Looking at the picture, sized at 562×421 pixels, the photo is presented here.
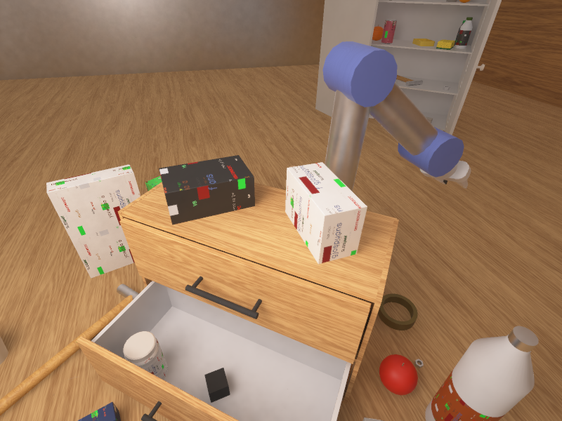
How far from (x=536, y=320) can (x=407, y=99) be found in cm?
69.2

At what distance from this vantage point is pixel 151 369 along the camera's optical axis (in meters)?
0.60

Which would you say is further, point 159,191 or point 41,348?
point 41,348

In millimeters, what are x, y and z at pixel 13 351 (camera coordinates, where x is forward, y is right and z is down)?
(710, -621, 327)

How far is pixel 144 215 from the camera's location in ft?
1.91

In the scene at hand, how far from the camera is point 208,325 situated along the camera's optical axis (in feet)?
2.50

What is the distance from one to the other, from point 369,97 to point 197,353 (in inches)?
25.87

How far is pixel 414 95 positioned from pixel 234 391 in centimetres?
214.5

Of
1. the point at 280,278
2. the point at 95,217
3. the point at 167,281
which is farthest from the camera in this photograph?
the point at 95,217

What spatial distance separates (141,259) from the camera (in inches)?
24.83

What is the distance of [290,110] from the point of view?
7.003ft

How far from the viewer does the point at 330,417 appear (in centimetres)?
60.4

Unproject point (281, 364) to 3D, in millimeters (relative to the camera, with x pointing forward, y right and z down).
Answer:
(686, 1, 346)

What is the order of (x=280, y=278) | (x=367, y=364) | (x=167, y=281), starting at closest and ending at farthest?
(x=280, y=278), (x=167, y=281), (x=367, y=364)

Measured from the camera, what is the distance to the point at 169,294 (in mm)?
773

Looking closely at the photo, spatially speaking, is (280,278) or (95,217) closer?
(280,278)

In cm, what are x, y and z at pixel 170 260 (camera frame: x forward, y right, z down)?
(58.7, -21.2, 9.6)

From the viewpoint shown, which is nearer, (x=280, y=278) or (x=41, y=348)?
(x=280, y=278)

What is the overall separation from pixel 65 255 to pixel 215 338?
1.946 feet

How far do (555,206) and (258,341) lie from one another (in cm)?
131.3

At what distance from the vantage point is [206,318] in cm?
76.2

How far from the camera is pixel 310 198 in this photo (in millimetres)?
468

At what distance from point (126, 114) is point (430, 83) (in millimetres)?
1959
